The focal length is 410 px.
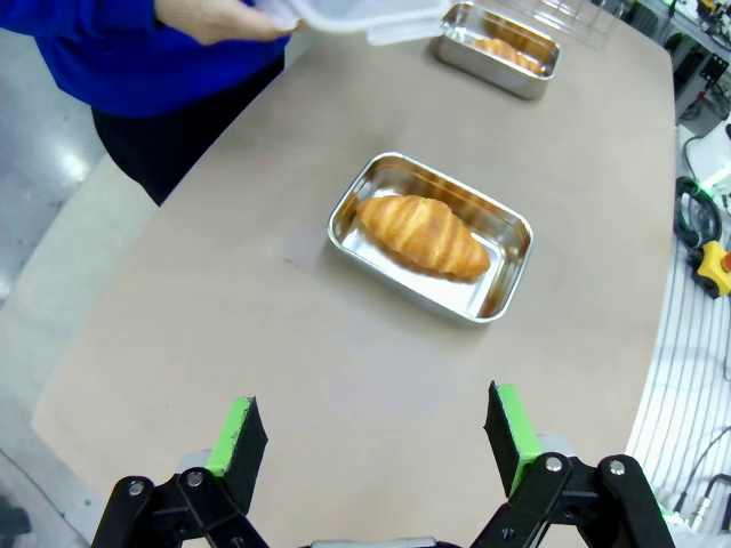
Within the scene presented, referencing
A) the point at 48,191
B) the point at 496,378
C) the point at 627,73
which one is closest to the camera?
the point at 496,378

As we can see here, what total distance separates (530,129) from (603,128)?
0.143m

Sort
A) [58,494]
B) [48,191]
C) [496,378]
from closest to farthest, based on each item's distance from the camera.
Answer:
[496,378]
[58,494]
[48,191]

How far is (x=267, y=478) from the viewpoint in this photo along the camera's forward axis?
13.61 inches

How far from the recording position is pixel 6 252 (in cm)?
134.8

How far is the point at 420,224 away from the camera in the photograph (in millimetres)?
404

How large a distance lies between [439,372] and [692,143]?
2.793 feet

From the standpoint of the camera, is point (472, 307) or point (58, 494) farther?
point (58, 494)

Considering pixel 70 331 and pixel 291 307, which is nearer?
pixel 291 307

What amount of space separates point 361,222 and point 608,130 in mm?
432

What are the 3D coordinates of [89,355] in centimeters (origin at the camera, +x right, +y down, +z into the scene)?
(-29.5, 8.0, 37.1)

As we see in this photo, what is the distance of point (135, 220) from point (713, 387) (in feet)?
5.911

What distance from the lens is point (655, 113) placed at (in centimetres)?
57.6

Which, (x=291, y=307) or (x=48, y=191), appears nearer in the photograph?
(x=291, y=307)

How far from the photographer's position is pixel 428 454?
36.5 cm

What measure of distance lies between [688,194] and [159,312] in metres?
0.937

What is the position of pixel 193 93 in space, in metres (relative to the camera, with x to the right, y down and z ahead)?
(-0.206, -0.224, 0.433)

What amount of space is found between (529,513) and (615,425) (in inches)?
15.93

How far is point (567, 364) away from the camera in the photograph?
1.329 ft

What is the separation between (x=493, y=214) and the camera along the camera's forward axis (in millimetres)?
409

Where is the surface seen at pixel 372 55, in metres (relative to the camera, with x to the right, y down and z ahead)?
(0.010, -0.331, 0.550)

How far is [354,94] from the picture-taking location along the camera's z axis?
51.8 cm

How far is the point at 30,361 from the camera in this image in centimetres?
120.1
